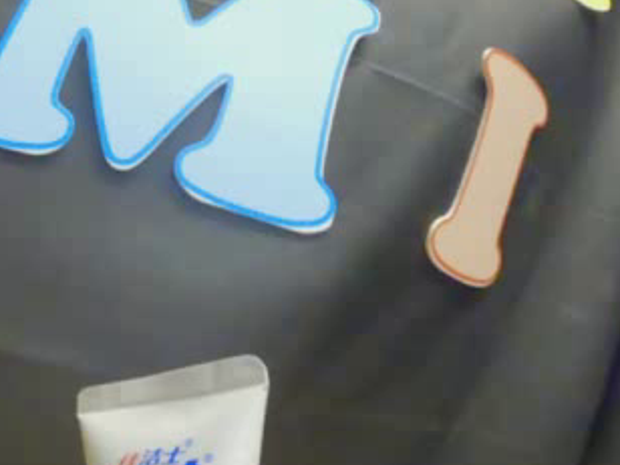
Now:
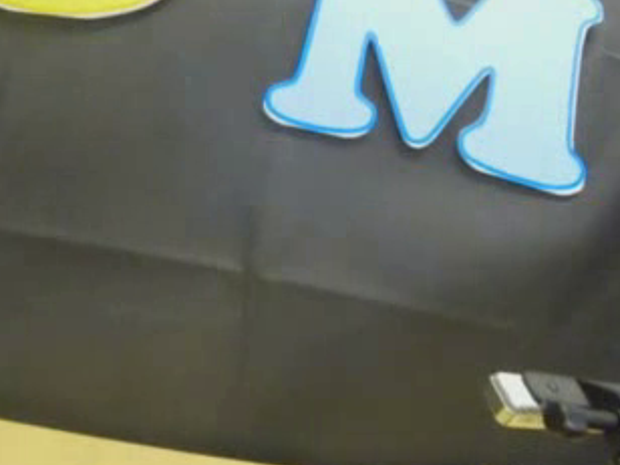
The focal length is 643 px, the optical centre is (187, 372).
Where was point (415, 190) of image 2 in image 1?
[117, 222]
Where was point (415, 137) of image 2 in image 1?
[121, 156]
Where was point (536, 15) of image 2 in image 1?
[295, 19]
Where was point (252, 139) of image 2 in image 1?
out of view
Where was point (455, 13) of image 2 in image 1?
[196, 12]
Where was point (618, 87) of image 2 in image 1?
[389, 109]
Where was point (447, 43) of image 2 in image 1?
[179, 45]
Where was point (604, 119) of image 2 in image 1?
[367, 145]
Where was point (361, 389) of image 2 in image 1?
out of view
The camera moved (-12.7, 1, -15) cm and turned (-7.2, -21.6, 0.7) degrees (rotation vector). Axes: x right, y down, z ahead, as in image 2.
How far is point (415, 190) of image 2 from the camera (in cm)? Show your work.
Match in image 1: (117, 222)
Lens distortion: too large to triangulate
Depth ≈ 71.3 cm
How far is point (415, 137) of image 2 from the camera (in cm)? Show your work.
Match in image 1: (121, 156)
Lens distortion: too large to triangulate
Depth ≈ 69.8 cm
